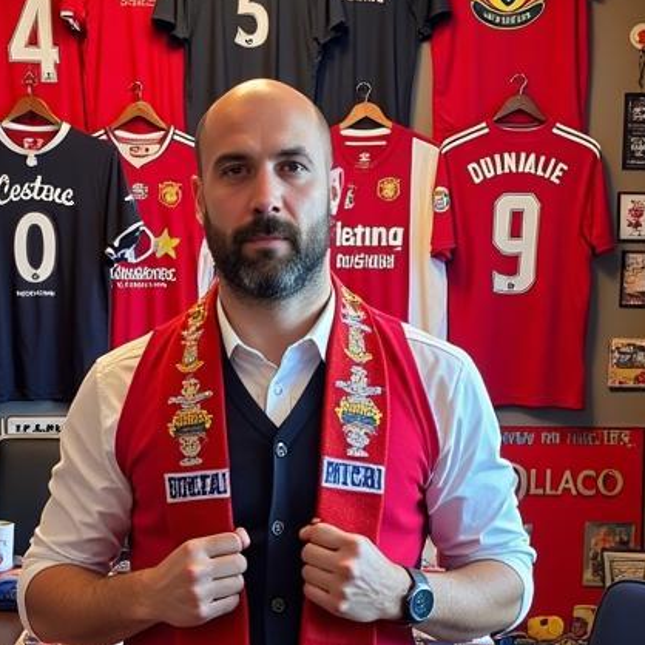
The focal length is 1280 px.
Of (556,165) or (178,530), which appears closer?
(178,530)

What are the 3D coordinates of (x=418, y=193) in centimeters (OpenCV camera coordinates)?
(32, -42, 431)

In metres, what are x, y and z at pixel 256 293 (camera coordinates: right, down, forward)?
(-0.09, -0.04, 1.70)

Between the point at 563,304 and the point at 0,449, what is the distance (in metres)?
1.91

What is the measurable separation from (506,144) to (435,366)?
2699 mm

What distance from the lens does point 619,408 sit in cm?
444

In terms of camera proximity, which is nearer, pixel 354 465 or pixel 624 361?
pixel 354 465

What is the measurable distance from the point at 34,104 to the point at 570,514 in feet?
7.41

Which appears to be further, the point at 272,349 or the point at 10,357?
the point at 10,357

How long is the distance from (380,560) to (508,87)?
10.1 feet

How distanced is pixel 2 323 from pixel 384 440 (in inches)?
110

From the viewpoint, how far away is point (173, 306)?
4.31 m

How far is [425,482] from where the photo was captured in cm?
174

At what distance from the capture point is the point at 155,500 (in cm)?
166

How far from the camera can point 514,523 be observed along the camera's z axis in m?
1.81

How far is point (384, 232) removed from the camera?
430 centimetres

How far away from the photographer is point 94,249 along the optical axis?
4.21m

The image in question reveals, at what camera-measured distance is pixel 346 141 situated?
4288 mm

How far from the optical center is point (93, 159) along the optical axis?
4.22 m

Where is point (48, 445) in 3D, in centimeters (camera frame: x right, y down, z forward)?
(-83, 37, 385)

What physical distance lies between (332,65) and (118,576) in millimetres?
2991
